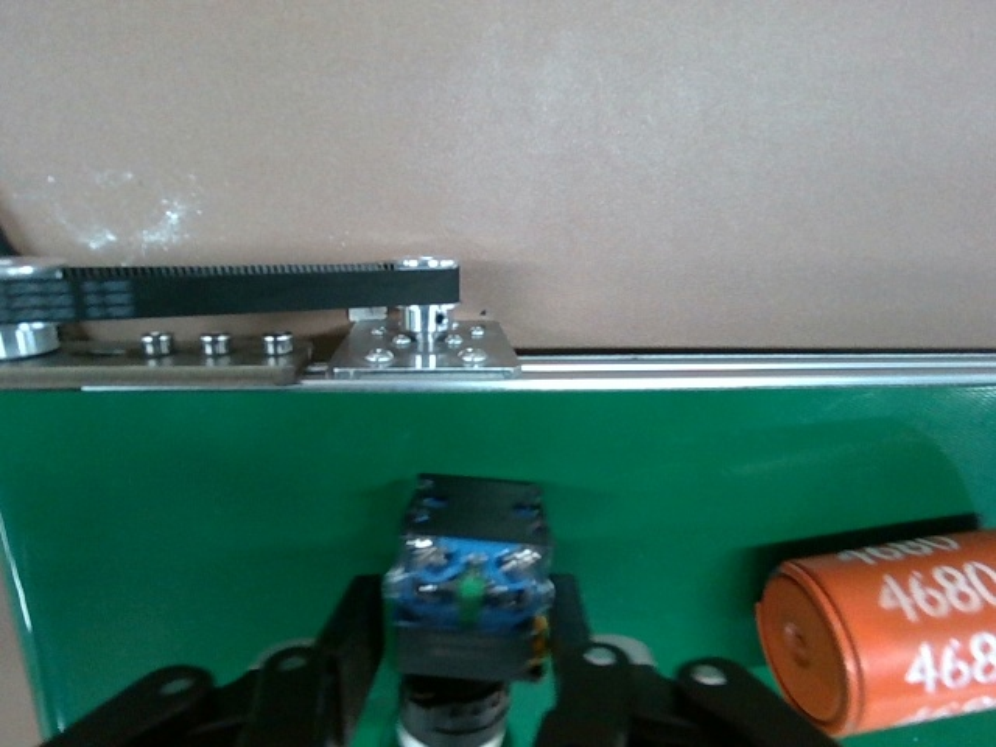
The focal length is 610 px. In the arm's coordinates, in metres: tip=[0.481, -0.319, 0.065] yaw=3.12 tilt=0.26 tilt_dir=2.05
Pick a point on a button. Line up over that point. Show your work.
Button: at (467, 585)
Where the gripper would land: (465, 608)
Offset right in the picture ≈ 0.000 m
Offset up in the picture ≈ 0.027 m
Picture right, in the arm's axes = (cos(yaw), sin(yaw)) = (cos(3.12), sin(3.12)) = (-1.000, 0.022)
Picture up, in the arm's axes = (-sin(yaw), cos(yaw)) = (-0.022, -1.000)
Move = offset right · picture right + offset up · picture up = 0.000 · (-1.000, 0.022) + 0.027 · (-0.022, -1.000) = (-0.001, -0.027) m
Goal = tip + move = (0.481, -0.319) + (-0.001, -0.027) = (0.480, -0.346) m
Length of the move = √((-0.001)² + (-0.027)²) = 0.027 m
Lined up already (within 0.02 m)? 0.027 ≥ 0.02, so no
